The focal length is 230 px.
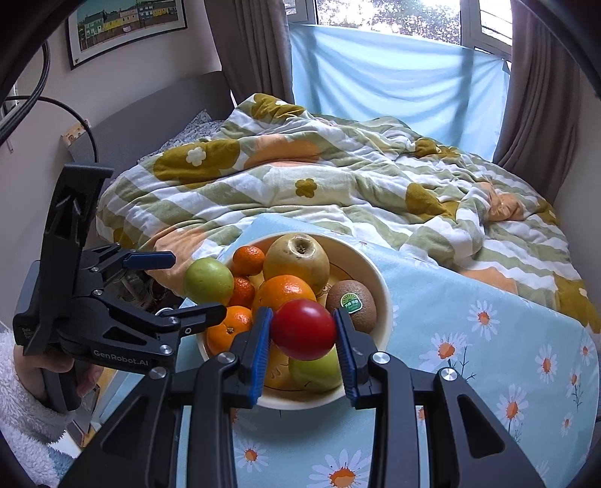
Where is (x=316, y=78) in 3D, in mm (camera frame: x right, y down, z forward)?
(98, -1114, 1121)

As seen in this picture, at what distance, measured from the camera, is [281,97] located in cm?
116.7

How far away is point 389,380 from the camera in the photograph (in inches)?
2.46

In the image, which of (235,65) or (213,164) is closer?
(213,164)

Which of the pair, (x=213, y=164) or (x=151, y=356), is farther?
(x=213, y=164)

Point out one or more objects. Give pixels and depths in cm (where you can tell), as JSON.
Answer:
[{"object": "kiwi", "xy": [351, 304]}, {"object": "red tomato", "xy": [303, 329], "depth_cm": 10.2}]

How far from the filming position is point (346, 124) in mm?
1025

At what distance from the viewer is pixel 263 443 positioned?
0.163 metres

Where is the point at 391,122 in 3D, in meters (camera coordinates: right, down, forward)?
(0.459, -0.674, 0.954)

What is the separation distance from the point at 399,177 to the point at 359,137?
0.869ft

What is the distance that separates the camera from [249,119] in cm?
87.5

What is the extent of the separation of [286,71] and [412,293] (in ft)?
4.489

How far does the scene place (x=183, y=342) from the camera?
0.768ft

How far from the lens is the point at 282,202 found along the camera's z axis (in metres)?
0.674

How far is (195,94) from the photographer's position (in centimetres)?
100.5

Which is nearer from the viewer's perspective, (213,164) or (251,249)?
(251,249)

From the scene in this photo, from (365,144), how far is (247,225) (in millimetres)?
532

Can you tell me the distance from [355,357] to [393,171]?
2.304 ft
